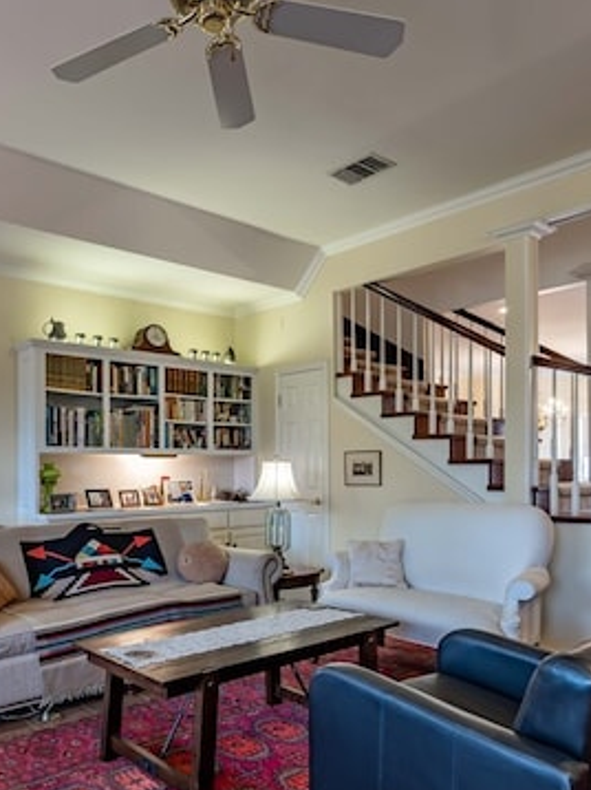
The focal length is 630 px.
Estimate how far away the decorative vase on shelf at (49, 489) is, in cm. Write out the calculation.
Edges: (48, 462), (48, 512)
Actual size ≈ 37.2 cm
Size in pixels = 512 - 462 = 50 px
Distance = focal length · actual size / size in pixels = 630 · 37.2 / 50 = 468.7 cm
